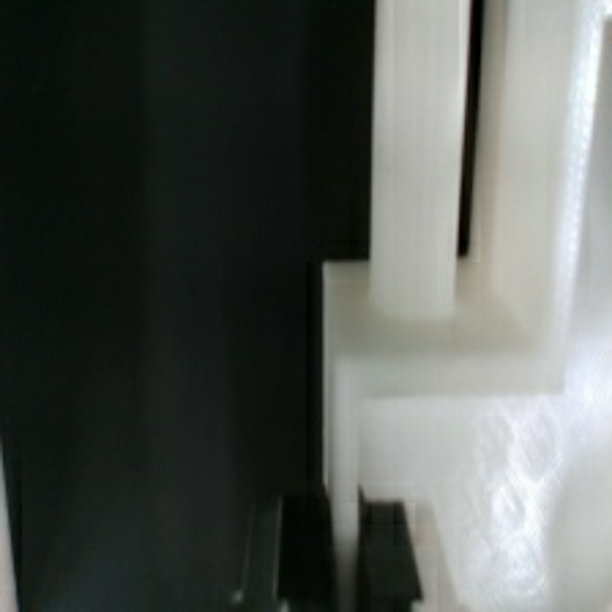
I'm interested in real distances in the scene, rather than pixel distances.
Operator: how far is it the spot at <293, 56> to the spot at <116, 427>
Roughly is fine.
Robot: 64 millimeters
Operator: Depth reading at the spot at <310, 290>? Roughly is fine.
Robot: 99 millimeters
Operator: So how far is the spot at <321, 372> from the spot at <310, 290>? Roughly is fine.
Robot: 12 millimeters
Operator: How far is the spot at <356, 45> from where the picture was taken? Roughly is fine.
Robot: 90 millimeters
